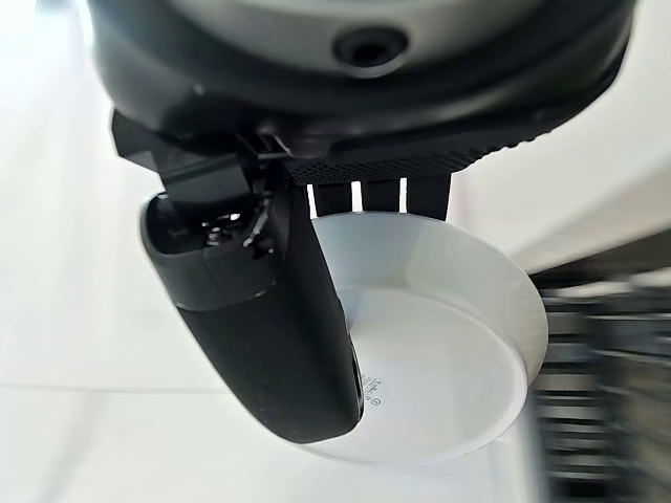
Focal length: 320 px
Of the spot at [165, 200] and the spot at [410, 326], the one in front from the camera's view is the spot at [165, 200].
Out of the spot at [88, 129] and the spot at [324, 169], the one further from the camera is the spot at [88, 129].
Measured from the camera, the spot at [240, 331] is 6.9 cm away.
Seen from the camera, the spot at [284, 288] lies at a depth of 6.3 cm.
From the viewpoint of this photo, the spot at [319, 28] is 3.8 cm away.
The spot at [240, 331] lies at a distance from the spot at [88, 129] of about 85.3 cm.
